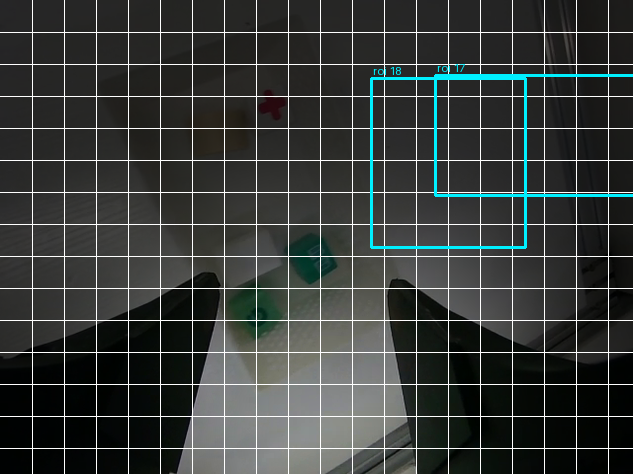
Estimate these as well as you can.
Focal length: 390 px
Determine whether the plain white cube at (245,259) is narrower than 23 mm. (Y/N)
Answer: N
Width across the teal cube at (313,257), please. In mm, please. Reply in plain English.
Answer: The teal cube at (313,257) is approximately 33 mm in width.
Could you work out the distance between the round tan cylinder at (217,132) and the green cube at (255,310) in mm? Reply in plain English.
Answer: As the crow flies, the round tan cylinder at (217,132) to the green cube at (255,310) is 139 mm.
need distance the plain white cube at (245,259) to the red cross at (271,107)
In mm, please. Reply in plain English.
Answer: Straight-line distance, the plain white cube at (245,259) to the red cross at (271,107): 116 mm.
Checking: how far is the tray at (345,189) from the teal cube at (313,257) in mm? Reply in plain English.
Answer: The distance from the tray at (345,189) to the teal cube at (313,257) is 62 mm.
